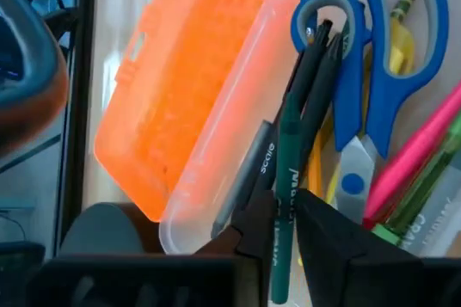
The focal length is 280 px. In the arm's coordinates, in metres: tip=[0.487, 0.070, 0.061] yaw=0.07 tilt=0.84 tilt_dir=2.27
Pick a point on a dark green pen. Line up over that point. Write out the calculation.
Dark green pen: at (286, 221)
Spot straight below the gripper: (336, 214)
Gap right in the picture ≈ 0.004 m
Gap up in the picture ≈ -0.007 m
Picture right, in the arm's axes = (cos(yaw), sin(yaw)) = (cos(0.07), sin(0.07)) = (0.998, 0.070)
Picture up, in the arm's axes = (-sin(yaw), cos(yaw)) = (-0.070, 0.998)
Move = gap right · picture right + gap up · picture up = 0.004 · (0.998, 0.070) + (-0.007) · (-0.070, 0.998) = (0.004, -0.007) m
Goal = tip + move = (0.487, 0.070) + (0.004, -0.007) = (0.491, 0.063) m
Distance to move = √(0.004² + (-0.007)²) = 0.008 m
Lined up before moving (within 0.02 m)? 0.008 < 0.02, so yes
